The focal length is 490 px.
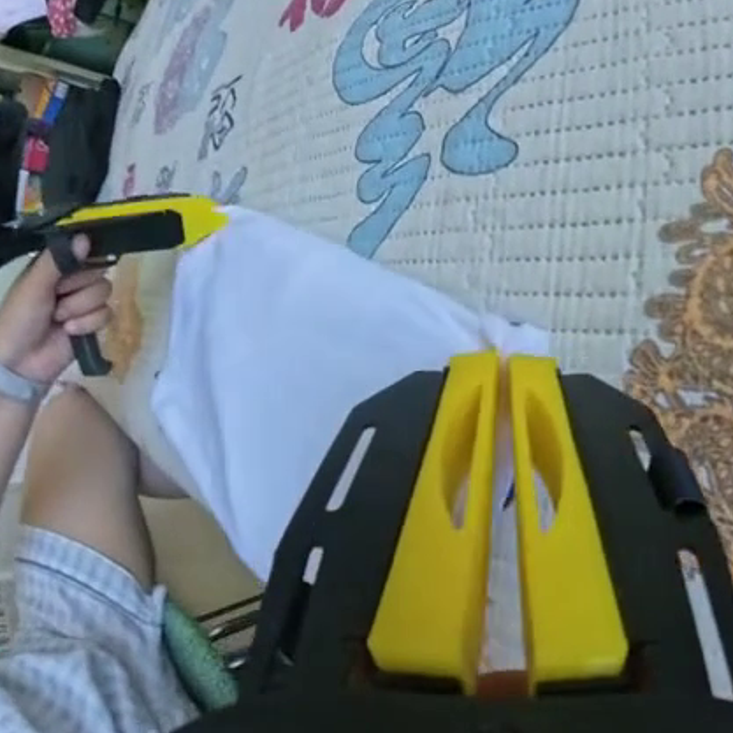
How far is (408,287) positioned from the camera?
19.6cm

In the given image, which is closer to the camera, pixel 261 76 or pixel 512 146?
pixel 512 146

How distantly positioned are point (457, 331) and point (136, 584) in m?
0.447

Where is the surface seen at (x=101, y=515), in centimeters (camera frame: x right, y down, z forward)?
(-30.1, 15.8, 50.9)

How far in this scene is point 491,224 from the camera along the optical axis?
0.571ft

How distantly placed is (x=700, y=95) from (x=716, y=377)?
3.56 inches

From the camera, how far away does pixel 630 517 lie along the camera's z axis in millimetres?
67

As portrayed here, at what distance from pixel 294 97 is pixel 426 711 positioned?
312 millimetres

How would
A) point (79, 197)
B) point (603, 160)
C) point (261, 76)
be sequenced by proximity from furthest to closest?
point (79, 197) > point (261, 76) > point (603, 160)

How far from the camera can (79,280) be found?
1.123 feet

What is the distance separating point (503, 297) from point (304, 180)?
0.485 feet

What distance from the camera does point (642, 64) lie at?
13.0 cm

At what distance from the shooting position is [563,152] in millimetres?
152

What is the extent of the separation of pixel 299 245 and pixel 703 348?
188 millimetres

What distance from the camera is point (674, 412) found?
4.87 inches

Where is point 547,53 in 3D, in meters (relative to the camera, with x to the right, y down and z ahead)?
(0.062, -0.121, 0.157)

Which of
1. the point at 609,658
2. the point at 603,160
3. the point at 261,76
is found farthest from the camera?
the point at 261,76

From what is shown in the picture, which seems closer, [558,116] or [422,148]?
[558,116]

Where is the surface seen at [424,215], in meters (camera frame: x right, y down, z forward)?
(0.022, -0.063, 0.198)

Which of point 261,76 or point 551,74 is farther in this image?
point 261,76

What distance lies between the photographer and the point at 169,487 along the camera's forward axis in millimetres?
632

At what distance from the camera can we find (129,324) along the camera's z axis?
486mm

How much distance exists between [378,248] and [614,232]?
0.352 feet
